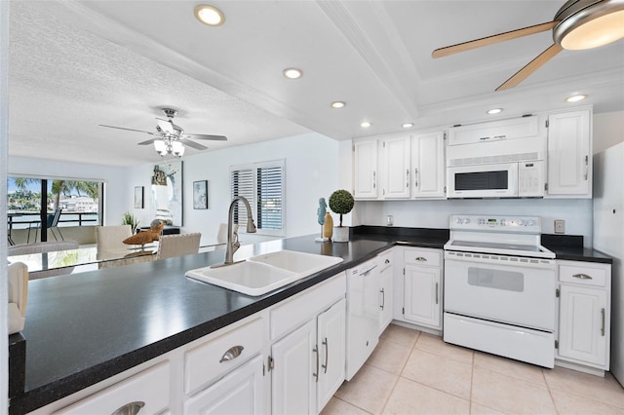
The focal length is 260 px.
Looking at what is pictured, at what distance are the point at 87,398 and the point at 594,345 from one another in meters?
3.09

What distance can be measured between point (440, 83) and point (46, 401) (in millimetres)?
2710

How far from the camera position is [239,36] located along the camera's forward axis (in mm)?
1325

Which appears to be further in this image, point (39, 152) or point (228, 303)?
point (39, 152)

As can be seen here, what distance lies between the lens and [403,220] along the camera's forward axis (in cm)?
339

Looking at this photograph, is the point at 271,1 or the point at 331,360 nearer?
the point at 271,1

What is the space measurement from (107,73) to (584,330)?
14.5 ft

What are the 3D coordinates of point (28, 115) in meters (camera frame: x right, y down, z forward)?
(-3.55, -1.16, 3.25)

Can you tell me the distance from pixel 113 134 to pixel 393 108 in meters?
4.25

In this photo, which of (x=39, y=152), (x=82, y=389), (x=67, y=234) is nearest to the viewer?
(x=82, y=389)

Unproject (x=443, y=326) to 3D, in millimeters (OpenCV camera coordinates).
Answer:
(1286, 1171, 2541)

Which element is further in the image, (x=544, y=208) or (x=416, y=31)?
(x=544, y=208)

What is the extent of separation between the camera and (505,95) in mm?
2162

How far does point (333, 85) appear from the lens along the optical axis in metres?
1.86

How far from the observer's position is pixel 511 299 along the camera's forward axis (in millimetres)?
2207

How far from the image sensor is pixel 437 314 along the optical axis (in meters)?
2.58

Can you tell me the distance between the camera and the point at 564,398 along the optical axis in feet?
5.90

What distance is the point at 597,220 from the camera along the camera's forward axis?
7.49 feet

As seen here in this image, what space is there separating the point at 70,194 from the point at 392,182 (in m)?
8.13

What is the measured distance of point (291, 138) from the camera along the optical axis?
420cm

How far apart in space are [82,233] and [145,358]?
27.8ft

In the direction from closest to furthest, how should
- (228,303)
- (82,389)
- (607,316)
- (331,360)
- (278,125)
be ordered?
1. (82,389)
2. (228,303)
3. (331,360)
4. (607,316)
5. (278,125)

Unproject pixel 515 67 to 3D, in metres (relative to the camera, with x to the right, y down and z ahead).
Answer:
(1.46, -1.01, 1.87)
